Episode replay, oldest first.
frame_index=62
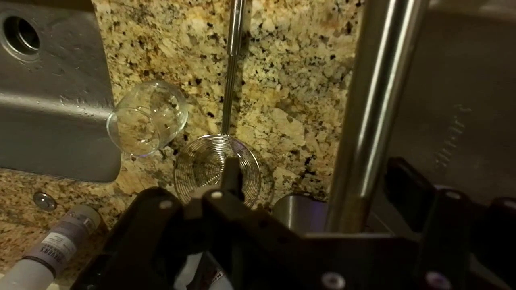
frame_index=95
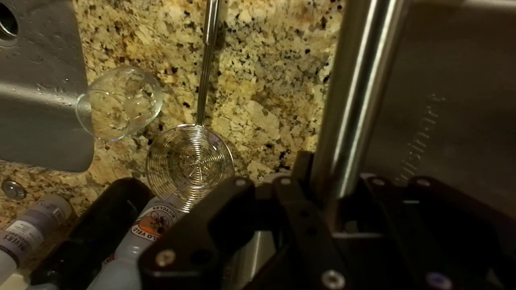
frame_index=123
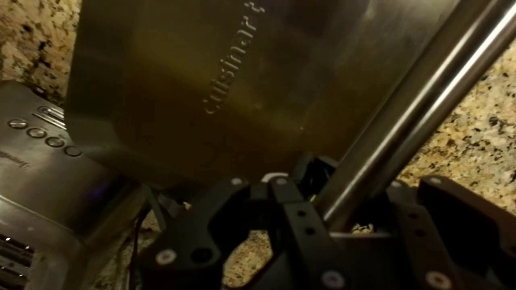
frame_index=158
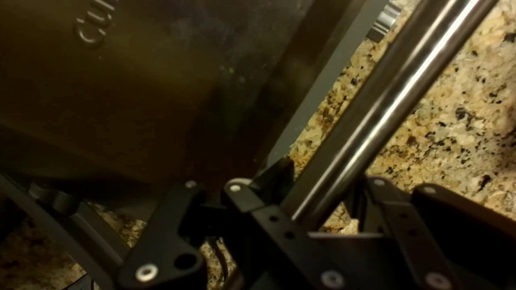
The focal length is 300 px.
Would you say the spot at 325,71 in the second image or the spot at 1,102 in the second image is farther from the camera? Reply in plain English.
The spot at 1,102 in the second image is farther.
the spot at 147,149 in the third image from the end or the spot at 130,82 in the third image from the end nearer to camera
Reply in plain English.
Should be the spot at 130,82 in the third image from the end.
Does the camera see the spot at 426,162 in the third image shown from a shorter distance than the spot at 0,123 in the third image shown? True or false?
false
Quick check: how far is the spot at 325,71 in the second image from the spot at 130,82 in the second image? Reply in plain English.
Somewhere around 27.8 centimetres.
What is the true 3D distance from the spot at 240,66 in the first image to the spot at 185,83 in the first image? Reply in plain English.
The distance is about 8.7 centimetres.
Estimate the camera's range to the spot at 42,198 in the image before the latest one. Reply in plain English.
Its depth is about 31.3 centimetres.
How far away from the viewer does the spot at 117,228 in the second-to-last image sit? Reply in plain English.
Around 40.2 centimetres.
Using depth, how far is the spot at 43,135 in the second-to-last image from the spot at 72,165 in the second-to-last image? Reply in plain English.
About 5.9 centimetres.
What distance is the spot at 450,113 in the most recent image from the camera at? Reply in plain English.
About 31.4 centimetres.
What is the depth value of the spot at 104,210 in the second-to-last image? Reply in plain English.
I'd say 35.5 centimetres.
